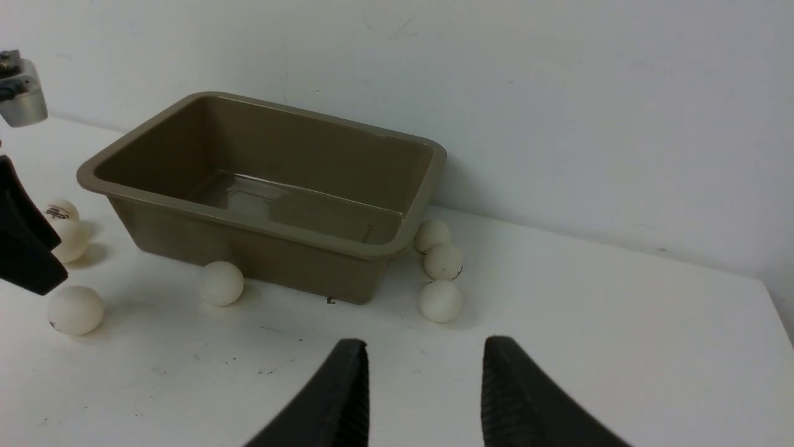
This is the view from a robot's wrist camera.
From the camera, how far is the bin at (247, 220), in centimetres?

48.0 cm

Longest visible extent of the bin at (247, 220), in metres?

0.317 m

